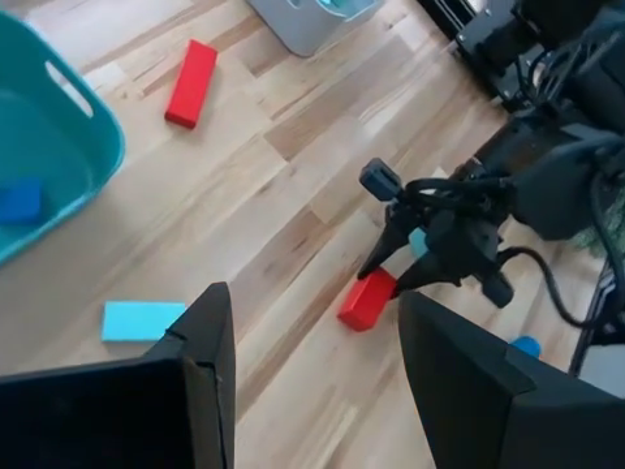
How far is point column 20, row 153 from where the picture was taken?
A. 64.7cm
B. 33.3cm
B
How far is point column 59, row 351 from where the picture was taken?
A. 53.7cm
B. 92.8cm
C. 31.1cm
C
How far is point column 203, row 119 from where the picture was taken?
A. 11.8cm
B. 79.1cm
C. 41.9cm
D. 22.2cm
C
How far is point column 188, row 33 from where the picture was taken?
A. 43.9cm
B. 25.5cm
A
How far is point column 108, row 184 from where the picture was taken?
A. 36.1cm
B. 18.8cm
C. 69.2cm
A
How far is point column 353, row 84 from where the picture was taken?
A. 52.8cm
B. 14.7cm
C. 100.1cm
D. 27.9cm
A
